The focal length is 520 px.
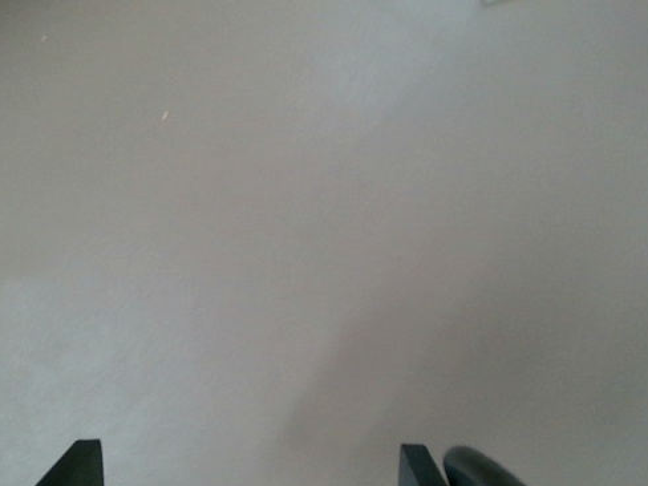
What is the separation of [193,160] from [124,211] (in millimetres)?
74

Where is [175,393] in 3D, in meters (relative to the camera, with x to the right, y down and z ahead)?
(-0.117, 0.119, 0.394)

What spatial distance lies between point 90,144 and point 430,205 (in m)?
0.300

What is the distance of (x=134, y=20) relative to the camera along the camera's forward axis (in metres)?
0.469

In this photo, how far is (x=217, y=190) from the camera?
1.440ft

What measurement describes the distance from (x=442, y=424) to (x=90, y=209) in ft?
1.117

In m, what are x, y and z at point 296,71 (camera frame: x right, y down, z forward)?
(-0.025, -0.157, 0.476)

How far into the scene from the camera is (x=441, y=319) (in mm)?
435

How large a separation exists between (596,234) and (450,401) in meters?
0.201

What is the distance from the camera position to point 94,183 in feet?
1.402

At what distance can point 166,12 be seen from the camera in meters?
0.475

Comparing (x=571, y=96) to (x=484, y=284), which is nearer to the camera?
(x=484, y=284)

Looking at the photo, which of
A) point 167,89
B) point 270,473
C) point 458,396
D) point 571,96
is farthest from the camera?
point 571,96

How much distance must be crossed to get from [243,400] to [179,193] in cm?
18.1

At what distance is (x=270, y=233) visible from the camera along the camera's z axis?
435mm

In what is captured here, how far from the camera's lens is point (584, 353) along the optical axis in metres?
0.443

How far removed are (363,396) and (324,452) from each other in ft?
0.175

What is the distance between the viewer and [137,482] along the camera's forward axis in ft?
1.230

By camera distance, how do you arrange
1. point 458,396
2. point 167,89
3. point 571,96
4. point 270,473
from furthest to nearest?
point 571,96 > point 167,89 > point 458,396 > point 270,473

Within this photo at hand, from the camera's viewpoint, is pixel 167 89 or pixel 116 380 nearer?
pixel 116 380

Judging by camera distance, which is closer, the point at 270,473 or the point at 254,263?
the point at 270,473

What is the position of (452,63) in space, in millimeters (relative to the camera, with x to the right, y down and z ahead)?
(119, -168, 496)

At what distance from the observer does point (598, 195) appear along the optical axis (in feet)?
1.576
